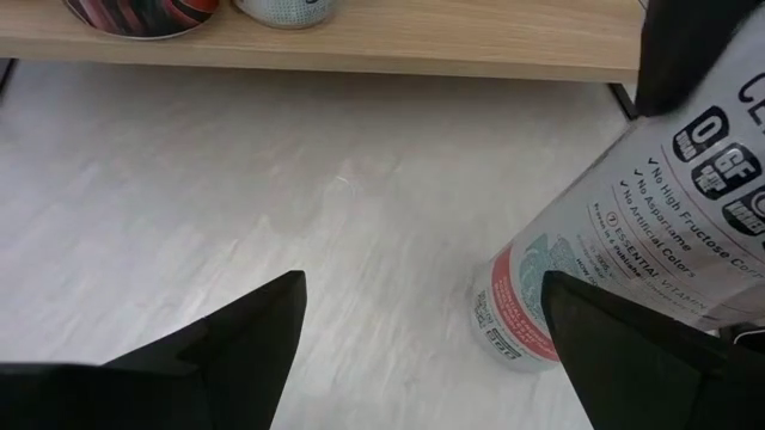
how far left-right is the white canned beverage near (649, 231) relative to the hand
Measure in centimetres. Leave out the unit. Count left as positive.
-5.4
